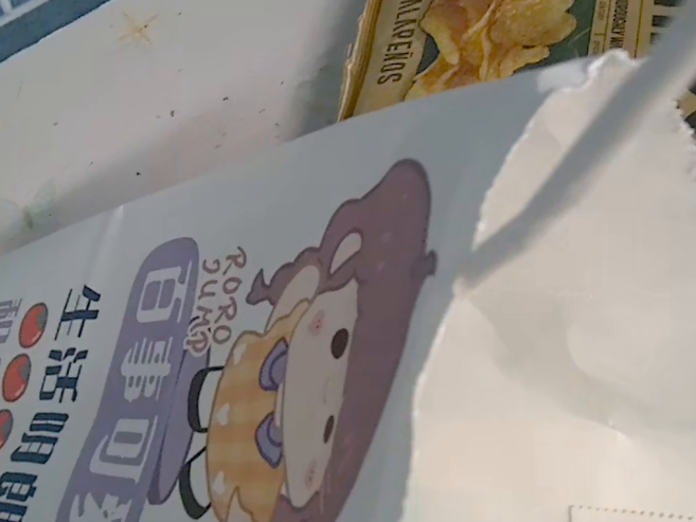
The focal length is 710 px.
Identify the one closer to the camera: the point at (379,464) or the point at (34,179).
=> point at (379,464)
Identify the one closer to the camera: the point at (381,473) or the point at (391,239).
=> point at (381,473)
Identify the one closer to the camera: the point at (427,234) or the point at (141,466).
=> point at (427,234)
